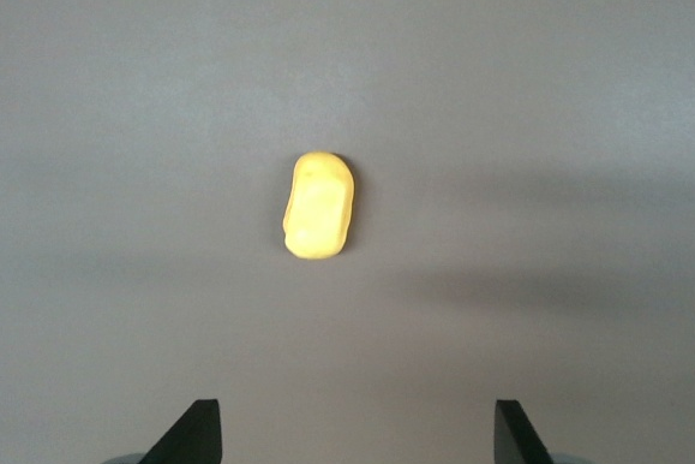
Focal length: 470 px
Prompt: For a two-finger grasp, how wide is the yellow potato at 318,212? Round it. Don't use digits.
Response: Five centimetres

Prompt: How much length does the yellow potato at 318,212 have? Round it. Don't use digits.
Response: Nine centimetres

